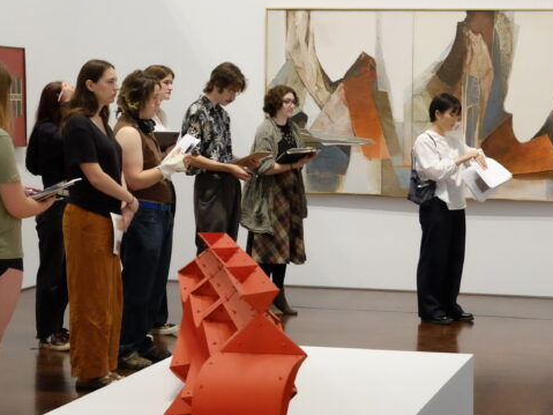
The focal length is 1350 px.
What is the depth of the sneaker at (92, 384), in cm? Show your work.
Edge pixels: (74, 384), (114, 379)
Real span across the view ≈ 21.5 cm
Span in pixels = √((114 − 74)² + (384 − 379)²) = 40 px
Depth = focal length × real span ÷ span in pixels = 1350 × 21.5 ÷ 40 = 725.6 cm
